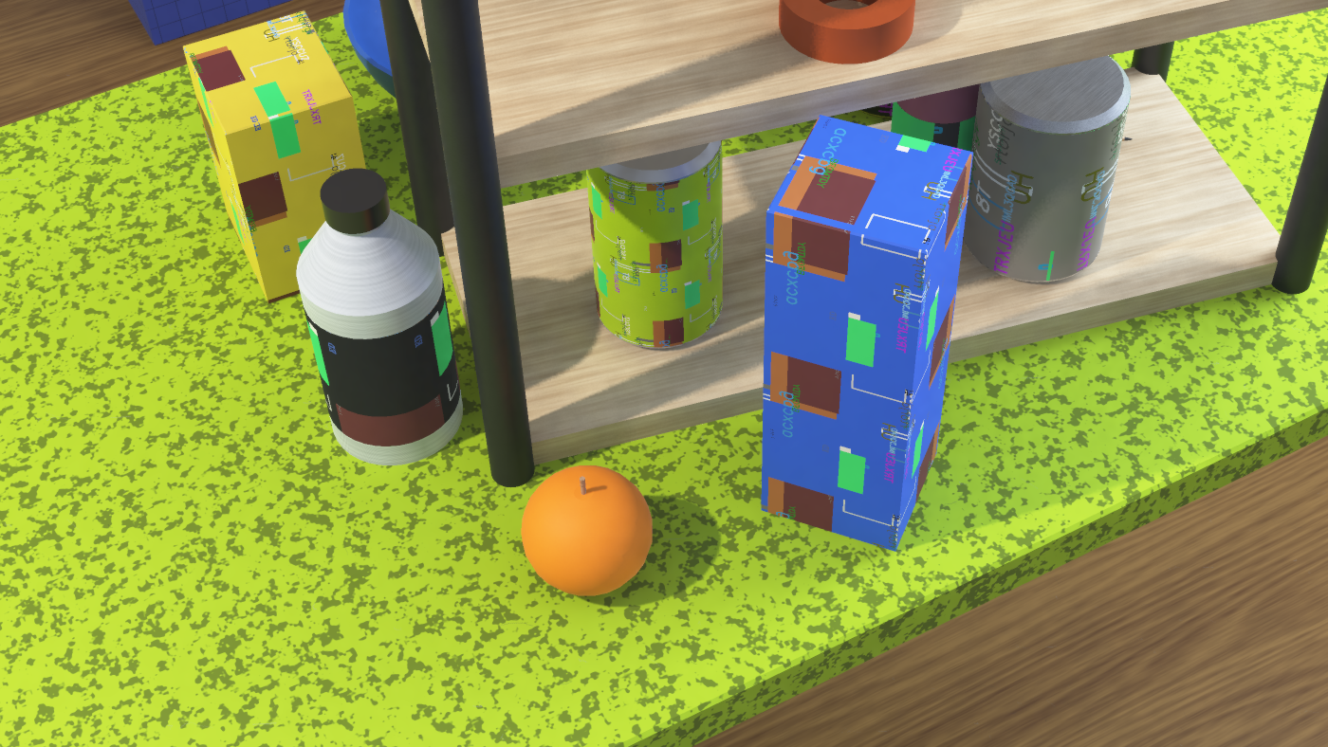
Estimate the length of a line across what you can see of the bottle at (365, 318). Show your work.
Physical size ≈ 6.5 cm
Edges: (309, 331), (446, 301)
Size in the image = √((446 − 309)² + (331 − 301)²) = 140 px
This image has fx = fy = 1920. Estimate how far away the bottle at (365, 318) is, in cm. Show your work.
Depth = focal length × physical size ÷ size in the image = 1920 × 6.5 ÷ 140 = 89.1 cm
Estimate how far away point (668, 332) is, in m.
0.97
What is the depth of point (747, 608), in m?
0.90
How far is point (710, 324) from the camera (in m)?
0.99
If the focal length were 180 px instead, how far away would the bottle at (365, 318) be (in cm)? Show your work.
Depth = focal length × physical size ÷ size in the image = 180 × 6.5 ÷ 140 = 8.4 cm
